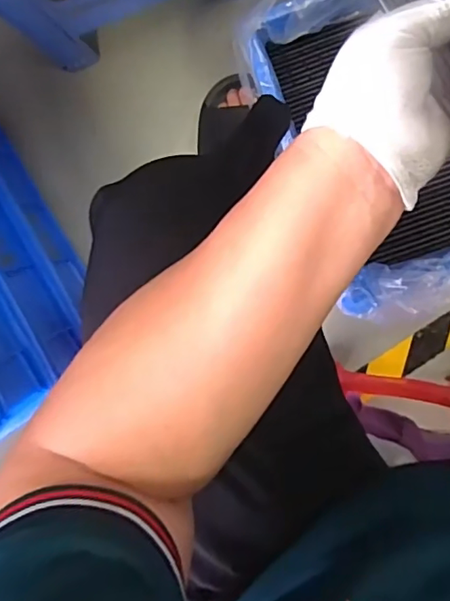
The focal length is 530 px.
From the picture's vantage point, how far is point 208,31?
2.417 feet

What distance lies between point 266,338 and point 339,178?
7.9cm

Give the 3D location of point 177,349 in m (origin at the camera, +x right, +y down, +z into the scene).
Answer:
(-0.018, 0.017, 0.261)

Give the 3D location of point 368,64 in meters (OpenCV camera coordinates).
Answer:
(0.066, -0.107, 0.217)

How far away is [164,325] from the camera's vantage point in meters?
0.266

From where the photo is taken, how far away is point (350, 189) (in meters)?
0.230

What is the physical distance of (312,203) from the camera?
0.232 metres

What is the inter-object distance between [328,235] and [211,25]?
0.628m

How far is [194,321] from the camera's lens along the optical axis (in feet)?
0.850

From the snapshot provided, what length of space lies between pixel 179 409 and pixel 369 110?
0.158 m

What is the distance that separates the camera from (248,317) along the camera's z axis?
0.813 feet

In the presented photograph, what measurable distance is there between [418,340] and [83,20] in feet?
2.088

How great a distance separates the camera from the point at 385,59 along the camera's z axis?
0.697 ft

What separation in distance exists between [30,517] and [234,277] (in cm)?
12.3

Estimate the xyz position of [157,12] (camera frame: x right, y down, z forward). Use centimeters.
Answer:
(-10.4, -43.0, 73.2)

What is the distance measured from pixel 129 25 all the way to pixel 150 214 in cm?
55.7

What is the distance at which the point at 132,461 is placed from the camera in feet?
0.905

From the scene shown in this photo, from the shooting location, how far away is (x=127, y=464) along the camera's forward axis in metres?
0.276
